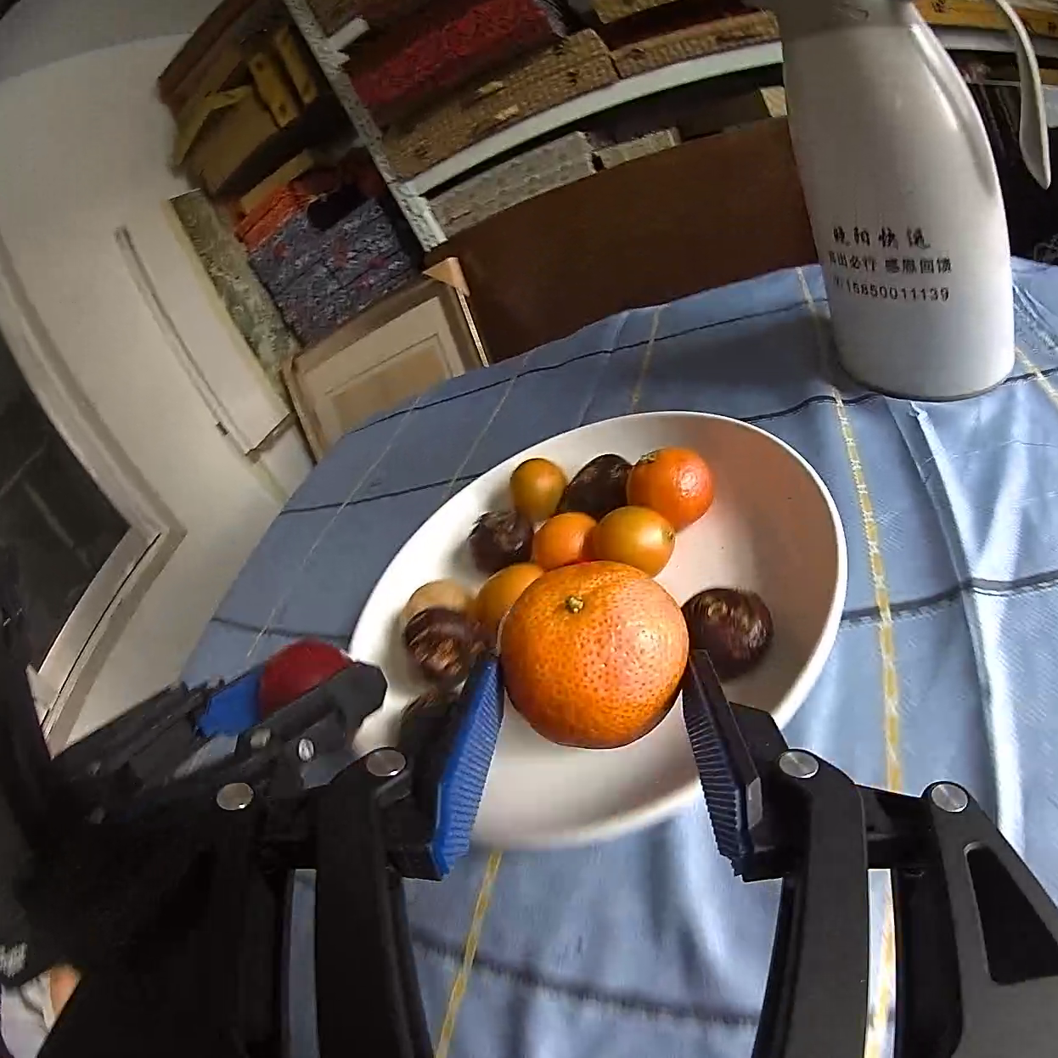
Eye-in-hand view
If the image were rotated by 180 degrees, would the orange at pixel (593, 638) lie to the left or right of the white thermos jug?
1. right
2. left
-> 1
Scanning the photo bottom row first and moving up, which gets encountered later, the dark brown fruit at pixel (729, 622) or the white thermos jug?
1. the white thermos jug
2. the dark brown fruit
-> 1
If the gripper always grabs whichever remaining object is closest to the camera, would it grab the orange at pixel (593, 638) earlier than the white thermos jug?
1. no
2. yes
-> 2
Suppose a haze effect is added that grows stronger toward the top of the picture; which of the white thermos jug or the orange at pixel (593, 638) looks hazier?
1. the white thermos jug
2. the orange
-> 1
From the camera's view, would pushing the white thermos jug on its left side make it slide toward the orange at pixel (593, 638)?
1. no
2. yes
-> 1
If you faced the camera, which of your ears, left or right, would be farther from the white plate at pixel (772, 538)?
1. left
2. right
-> 2
